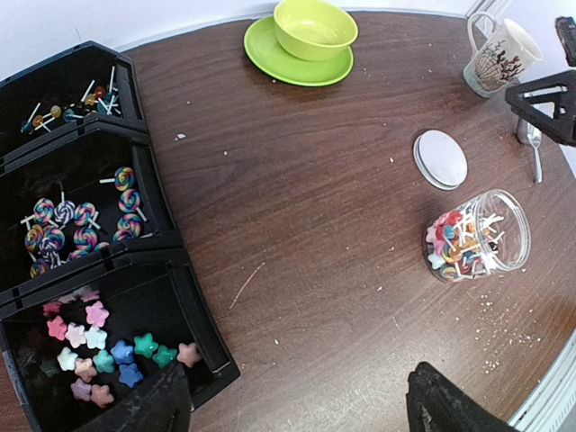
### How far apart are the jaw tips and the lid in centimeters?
36.1 centimeters.

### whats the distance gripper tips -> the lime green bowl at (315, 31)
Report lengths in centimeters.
43.8 centimeters.

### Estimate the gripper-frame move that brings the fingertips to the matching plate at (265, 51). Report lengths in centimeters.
4.6 centimeters left, 15.0 centimeters up and 35.6 centimeters forward.

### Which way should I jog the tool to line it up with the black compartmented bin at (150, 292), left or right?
Left.

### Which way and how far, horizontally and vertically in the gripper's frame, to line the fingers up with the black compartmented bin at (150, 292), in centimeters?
13.8 centimeters left and 7.6 centimeters down.

